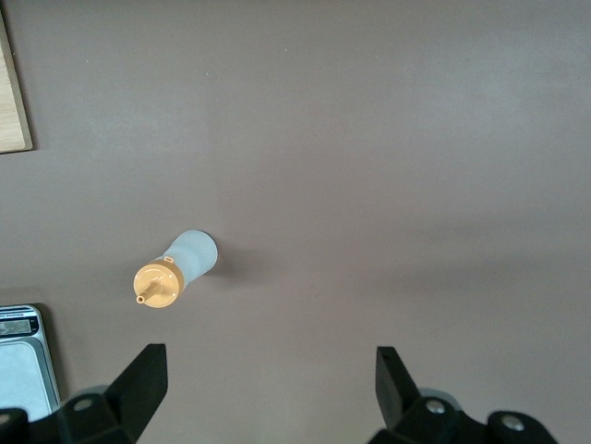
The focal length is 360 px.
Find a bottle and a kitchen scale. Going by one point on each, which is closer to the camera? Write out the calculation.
Bottle: at (159, 282), depth ~ 40.4 cm
Kitchen scale: at (28, 378), depth ~ 56.7 cm
Compare the depths: 40.4 < 56.7
Closer: bottle
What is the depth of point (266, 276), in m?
0.567
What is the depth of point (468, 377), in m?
0.592
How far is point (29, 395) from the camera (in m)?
0.573
